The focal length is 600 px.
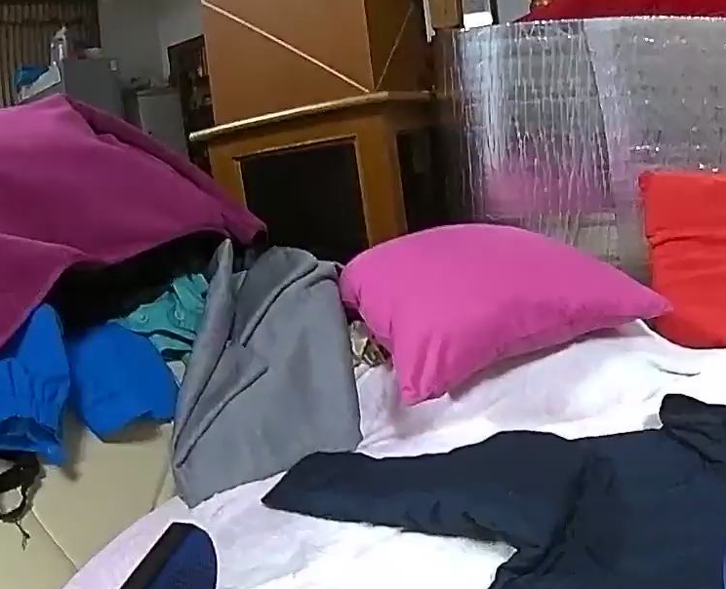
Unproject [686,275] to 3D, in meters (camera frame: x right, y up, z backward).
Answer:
(0.569, 0.044, -0.953)

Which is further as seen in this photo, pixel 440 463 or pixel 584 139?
pixel 584 139

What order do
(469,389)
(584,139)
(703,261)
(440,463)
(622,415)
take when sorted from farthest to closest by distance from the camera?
(584,139), (703,261), (469,389), (622,415), (440,463)

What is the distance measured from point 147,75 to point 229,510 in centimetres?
550.5

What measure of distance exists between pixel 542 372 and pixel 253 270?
512mm

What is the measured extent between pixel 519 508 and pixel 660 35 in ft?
3.194

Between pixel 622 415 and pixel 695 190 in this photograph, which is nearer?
pixel 622 415

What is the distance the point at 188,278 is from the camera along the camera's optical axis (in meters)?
0.900

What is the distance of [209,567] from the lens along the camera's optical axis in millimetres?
105

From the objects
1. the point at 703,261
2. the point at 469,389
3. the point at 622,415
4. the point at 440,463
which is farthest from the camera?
the point at 703,261

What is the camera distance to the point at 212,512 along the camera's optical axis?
68.5cm

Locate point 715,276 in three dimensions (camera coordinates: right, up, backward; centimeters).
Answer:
(61.4, 4.4, -92.3)

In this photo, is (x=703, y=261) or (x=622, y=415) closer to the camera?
(x=622, y=415)

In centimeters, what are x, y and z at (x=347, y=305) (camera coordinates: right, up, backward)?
(-2.3, -1.7, -92.5)

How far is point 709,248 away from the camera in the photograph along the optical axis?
0.960 metres

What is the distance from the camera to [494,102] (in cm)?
118.5

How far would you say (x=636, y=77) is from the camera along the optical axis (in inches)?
41.23

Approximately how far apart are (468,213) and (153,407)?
81.7 centimetres

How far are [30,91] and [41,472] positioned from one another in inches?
175.81

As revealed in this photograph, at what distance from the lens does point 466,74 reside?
3.889 ft

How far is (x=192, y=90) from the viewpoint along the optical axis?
17.307 ft

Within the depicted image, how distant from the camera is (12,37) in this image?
12.960 ft

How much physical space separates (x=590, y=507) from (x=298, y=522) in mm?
321
